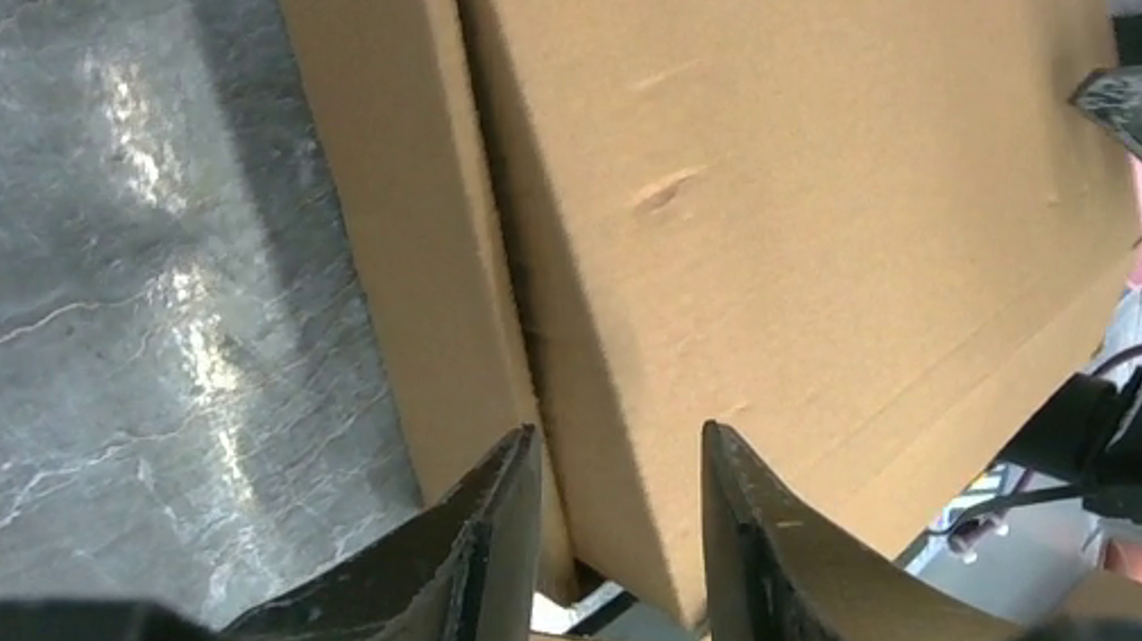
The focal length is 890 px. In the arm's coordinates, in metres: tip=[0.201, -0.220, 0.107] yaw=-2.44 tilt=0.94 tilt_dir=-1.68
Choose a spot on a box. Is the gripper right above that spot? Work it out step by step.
Box: pixel (748, 41)
Spot straight below the gripper: (335, 324)
Error right in the picture ~ 0.060 m
Error up in the picture ~ 0.065 m
Picture right, in the arm's axes = (cos(yaw), sin(yaw)) = (cos(-2.44), sin(-2.44)) = (-0.764, -0.645)
Picture up, in the arm's axes = (-sin(yaw), cos(yaw)) = (0.645, -0.764)
Move = error right * picture right + error up * picture up = 0.060 * (-0.764, -0.645) + 0.065 * (0.645, -0.764) = (-0.004, -0.088) m
Target = tip + move = (0.201, -0.220) + (-0.004, -0.088) = (0.197, -0.308) m
Length of the move = sqrt((-0.004)**2 + (-0.088)**2) = 0.088 m
Lined up (within 0.02 m)? 0.088 >= 0.02, so no
